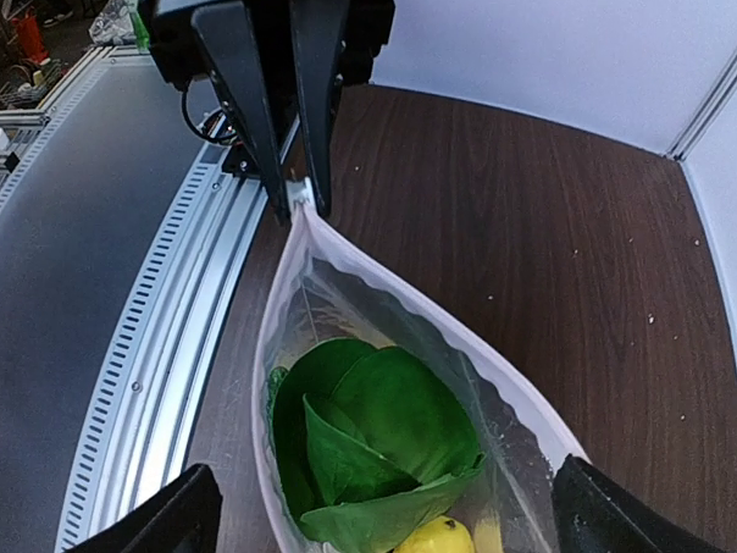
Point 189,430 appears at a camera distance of 37.1 cm.
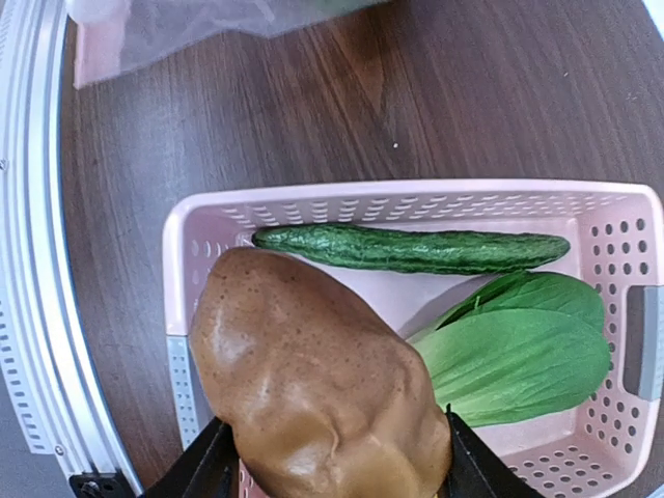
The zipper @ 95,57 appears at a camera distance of 23.8 cm.
